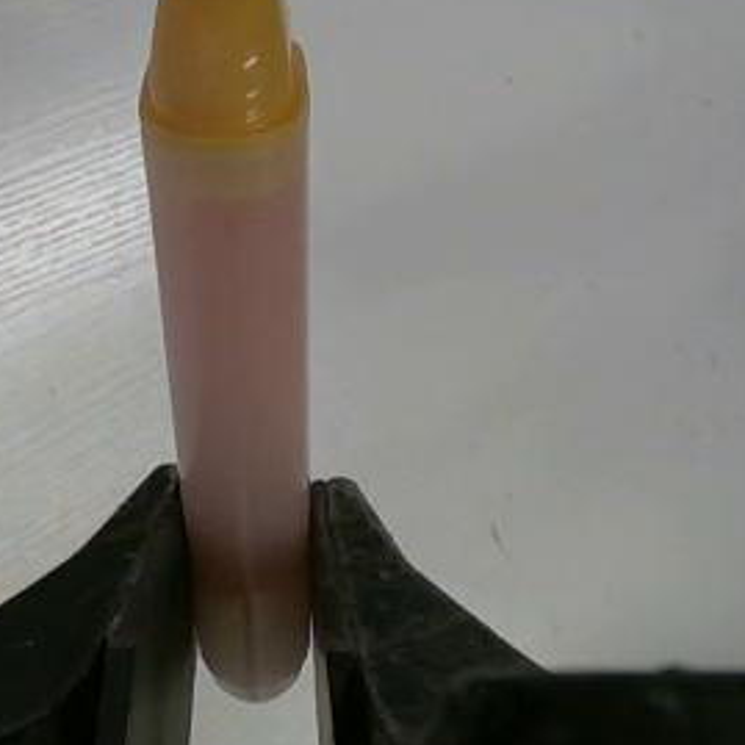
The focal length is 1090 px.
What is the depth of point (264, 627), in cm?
11.7
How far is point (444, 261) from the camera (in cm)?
40.8
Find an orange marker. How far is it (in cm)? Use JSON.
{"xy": [225, 90], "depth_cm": 8.0}
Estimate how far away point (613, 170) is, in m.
0.456
